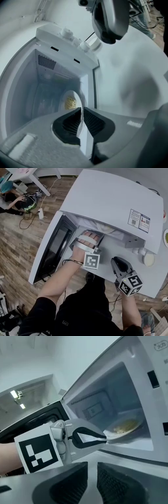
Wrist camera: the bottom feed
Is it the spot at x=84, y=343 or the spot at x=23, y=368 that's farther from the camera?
the spot at x=23, y=368
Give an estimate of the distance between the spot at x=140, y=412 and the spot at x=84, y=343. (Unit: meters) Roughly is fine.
~1.62 m
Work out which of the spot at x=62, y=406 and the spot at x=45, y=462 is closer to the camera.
the spot at x=45, y=462
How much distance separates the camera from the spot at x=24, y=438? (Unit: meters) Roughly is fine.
~0.13 m
